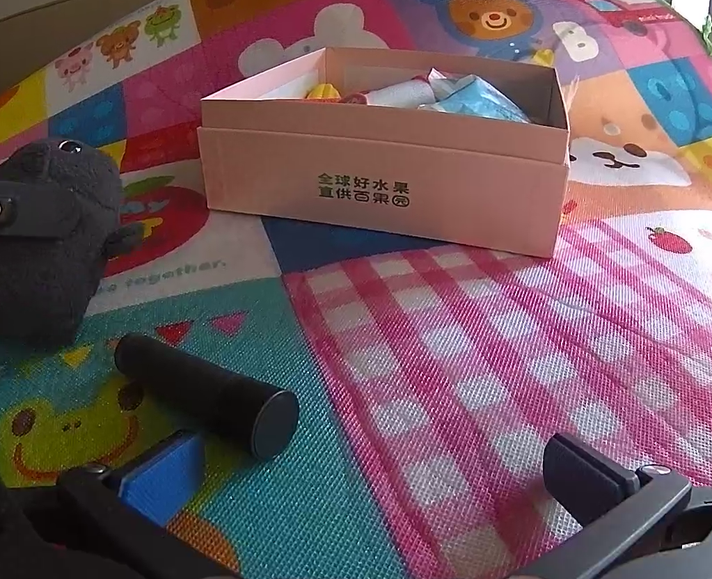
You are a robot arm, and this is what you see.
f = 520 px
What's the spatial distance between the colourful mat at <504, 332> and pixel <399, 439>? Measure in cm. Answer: roughly 6.9 centimetres
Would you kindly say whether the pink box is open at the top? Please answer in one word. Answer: Yes
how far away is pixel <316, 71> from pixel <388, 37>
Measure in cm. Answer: roughly 11.0 centimetres
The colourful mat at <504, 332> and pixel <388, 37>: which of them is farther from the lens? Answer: pixel <388, 37>
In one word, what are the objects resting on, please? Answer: Mat
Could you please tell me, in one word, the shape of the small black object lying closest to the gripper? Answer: Cylindrical
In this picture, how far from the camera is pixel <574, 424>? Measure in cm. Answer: roughly 16.2 centimetres
